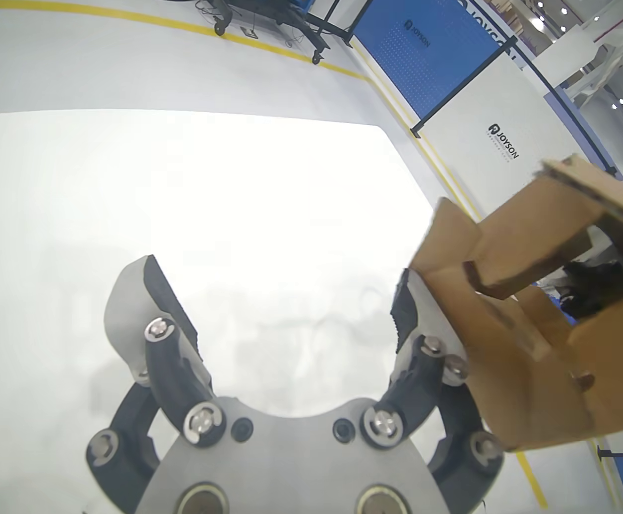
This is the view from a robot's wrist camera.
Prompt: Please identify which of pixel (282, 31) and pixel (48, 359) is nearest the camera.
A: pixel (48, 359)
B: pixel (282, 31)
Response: A

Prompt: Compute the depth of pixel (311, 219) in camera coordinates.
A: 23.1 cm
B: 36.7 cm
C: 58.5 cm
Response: B

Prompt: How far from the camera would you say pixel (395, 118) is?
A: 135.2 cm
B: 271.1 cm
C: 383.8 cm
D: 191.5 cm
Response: B

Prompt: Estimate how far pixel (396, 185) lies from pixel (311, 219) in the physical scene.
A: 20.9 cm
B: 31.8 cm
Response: B

